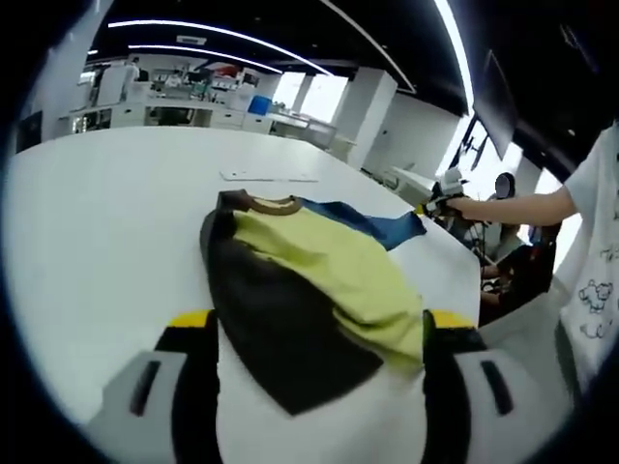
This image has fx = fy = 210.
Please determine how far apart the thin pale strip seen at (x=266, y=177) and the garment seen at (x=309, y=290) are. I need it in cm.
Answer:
37
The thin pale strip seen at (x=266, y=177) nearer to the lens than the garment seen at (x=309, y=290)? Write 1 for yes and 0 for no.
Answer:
0
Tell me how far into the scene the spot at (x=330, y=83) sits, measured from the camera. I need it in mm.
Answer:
5157
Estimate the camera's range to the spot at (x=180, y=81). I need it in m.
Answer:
3.40
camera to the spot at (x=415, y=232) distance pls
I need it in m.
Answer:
0.56
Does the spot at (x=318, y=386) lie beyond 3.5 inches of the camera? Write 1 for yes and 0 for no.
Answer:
1
